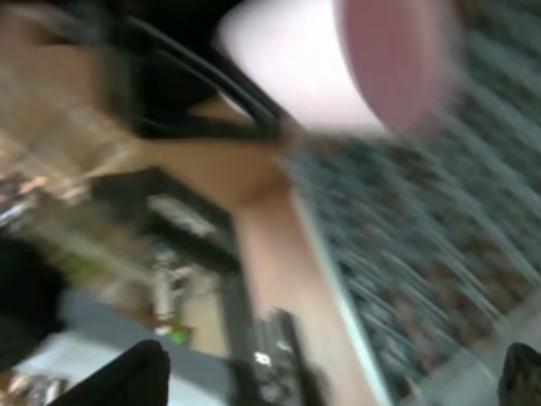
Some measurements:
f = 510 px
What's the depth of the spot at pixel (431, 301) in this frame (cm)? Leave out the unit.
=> 60.0
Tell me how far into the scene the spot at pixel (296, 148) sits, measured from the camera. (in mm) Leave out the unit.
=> 941
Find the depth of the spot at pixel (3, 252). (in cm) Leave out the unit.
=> 42.0
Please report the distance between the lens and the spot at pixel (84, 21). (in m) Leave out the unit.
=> 0.279
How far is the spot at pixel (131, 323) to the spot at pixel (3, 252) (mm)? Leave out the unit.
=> 125
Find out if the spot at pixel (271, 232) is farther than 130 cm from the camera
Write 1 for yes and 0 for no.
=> 0
